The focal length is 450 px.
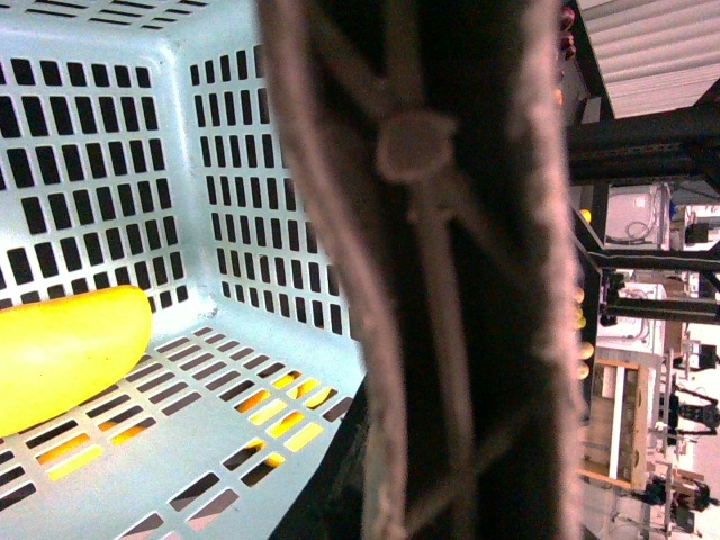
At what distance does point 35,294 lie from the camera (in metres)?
0.26

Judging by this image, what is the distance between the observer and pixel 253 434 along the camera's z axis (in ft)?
0.78

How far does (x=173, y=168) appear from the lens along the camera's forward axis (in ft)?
1.00

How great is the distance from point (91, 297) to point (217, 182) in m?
0.11

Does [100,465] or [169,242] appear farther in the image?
[169,242]

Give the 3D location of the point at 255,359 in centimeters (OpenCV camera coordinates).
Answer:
(-6.9, 5.5, 30.0)

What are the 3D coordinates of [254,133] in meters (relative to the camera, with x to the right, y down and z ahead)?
(-0.064, -0.088, 0.275)

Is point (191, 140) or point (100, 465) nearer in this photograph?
point (100, 465)

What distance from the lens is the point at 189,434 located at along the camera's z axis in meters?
0.24

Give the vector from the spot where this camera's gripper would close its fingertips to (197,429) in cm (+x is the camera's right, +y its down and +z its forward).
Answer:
(-9.6, 6.1, 13.9)

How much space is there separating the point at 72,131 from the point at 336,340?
0.20 meters

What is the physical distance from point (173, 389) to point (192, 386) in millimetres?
11

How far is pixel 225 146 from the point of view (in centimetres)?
29.2

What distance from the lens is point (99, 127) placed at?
0.871 ft

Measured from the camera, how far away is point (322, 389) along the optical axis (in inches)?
10.62

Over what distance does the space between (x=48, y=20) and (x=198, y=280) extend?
17.7 centimetres

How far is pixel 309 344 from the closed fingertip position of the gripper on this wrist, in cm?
20.6

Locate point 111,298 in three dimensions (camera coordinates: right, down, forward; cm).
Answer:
(-14.9, 1.3, 27.0)

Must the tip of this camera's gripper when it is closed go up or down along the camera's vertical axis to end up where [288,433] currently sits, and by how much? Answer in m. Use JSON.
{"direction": "down", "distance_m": 0.061}

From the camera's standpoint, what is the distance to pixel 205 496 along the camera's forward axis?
0.20 meters

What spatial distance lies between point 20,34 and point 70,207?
90 mm

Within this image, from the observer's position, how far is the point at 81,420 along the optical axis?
0.802ft

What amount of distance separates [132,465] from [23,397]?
65mm
